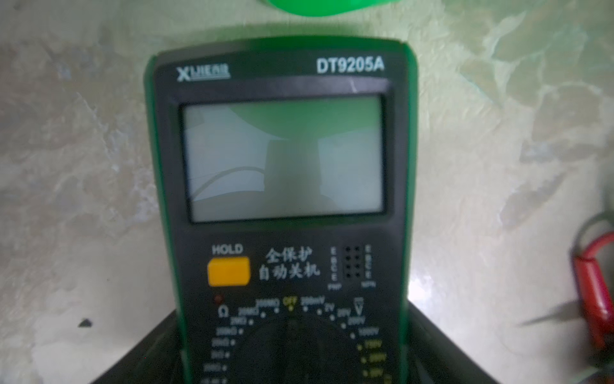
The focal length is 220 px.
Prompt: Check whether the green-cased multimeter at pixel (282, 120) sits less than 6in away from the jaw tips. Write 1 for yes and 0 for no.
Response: 1

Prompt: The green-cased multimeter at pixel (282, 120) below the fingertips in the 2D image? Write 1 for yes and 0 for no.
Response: 0

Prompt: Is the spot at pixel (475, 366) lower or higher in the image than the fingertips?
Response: lower

